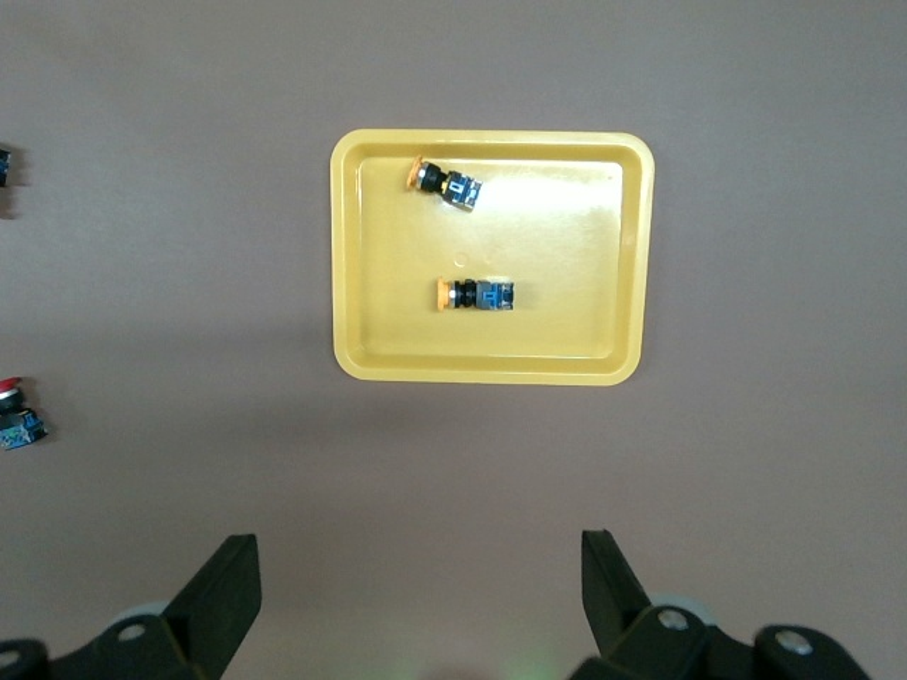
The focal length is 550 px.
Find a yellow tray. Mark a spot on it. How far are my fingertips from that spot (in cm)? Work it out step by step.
Where the fingertips would meet: at (420, 541), depth ≈ 16.4 cm
Yellow tray: at (556, 225), depth ≈ 59.6 cm
Ahead = object depth - fingertip depth = 59.6 - 16.4 = 43.2 cm
Right of the fingertips ≈ 11.9 cm
Down from the fingertips ≈ -18.6 cm
Distance = √(ahead² + right² + down²) = √(43.2² + 11.9² + (-18.6)²) = 48.5 cm
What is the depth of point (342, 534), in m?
0.666
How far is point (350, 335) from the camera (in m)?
0.606
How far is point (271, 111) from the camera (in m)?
0.584
